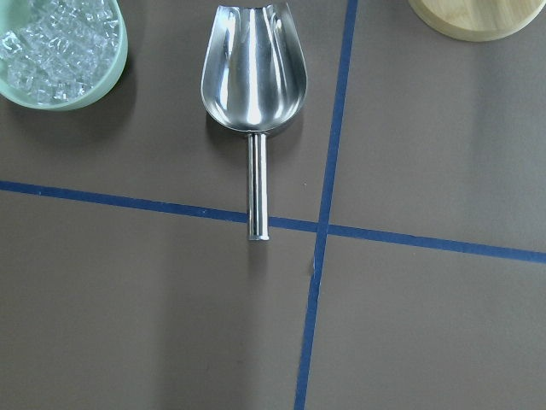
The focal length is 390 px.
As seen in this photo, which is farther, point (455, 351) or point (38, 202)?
point (38, 202)

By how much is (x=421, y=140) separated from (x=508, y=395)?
254mm

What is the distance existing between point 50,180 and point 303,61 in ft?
0.909

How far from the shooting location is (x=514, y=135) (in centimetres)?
38.5

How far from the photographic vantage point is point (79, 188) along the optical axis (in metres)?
0.398

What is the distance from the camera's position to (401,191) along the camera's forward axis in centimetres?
38.5

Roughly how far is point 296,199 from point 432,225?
0.441 feet

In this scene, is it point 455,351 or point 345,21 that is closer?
point 455,351

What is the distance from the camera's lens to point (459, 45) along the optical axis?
392 millimetres

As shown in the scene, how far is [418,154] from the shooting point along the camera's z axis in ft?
1.269

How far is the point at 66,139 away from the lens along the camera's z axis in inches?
15.79

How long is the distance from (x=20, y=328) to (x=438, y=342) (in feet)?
1.341

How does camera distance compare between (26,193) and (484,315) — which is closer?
(484,315)

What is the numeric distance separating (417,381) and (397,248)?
0.126 meters

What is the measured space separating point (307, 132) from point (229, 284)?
0.551 feet

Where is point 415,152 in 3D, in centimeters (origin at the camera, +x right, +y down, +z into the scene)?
(13.9, -5.0, 38.7)

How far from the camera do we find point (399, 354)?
1.232 feet

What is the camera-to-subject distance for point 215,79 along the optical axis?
0.369 m

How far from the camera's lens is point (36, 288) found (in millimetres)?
392

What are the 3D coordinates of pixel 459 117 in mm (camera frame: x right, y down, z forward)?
(182, -85, 388)

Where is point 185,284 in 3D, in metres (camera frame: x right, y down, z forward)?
(-0.087, 0.080, 0.387)
